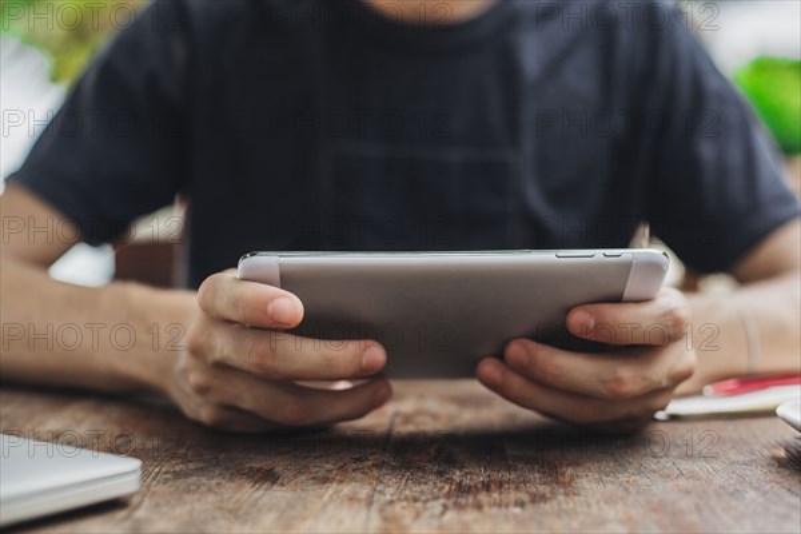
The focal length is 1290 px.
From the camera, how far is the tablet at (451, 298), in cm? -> 59.7cm
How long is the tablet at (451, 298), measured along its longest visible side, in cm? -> 19.3cm
